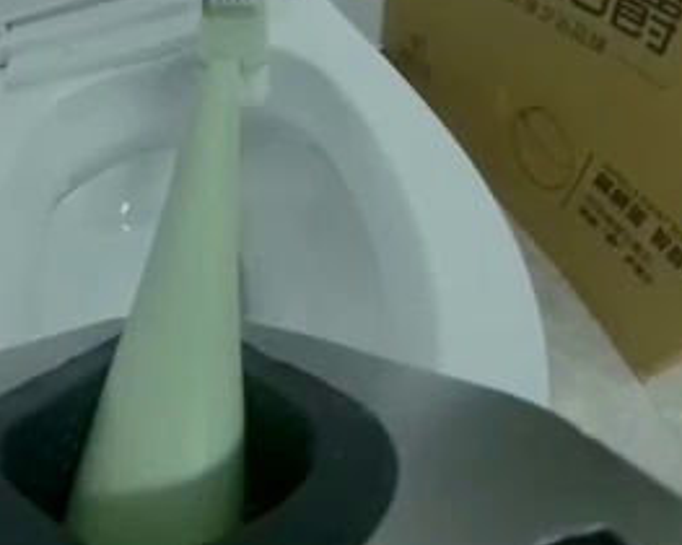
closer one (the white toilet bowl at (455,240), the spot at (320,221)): The white toilet bowl at (455,240).
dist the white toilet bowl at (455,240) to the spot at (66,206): 12.9 in.
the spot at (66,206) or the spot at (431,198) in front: The spot at (431,198).
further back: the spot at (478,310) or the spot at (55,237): The spot at (55,237).
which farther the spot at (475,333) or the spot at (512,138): The spot at (512,138).
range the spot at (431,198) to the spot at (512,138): 21.3 in.
